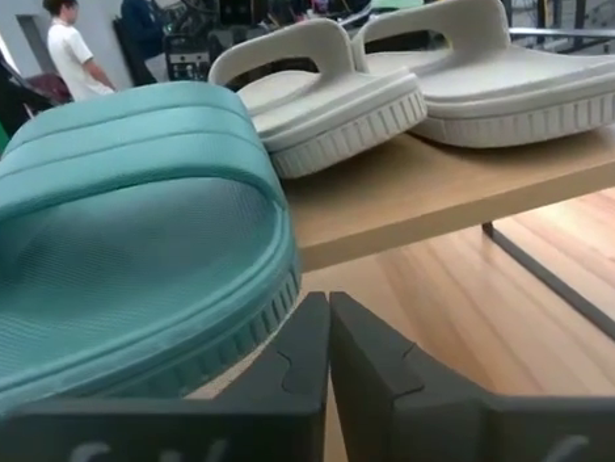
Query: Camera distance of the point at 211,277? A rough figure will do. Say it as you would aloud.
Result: thirteen centimetres
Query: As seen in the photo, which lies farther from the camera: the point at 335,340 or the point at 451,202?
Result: the point at 451,202
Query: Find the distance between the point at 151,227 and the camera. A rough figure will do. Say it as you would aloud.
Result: fourteen centimetres
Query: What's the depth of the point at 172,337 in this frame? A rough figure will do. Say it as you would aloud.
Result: eleven centimetres
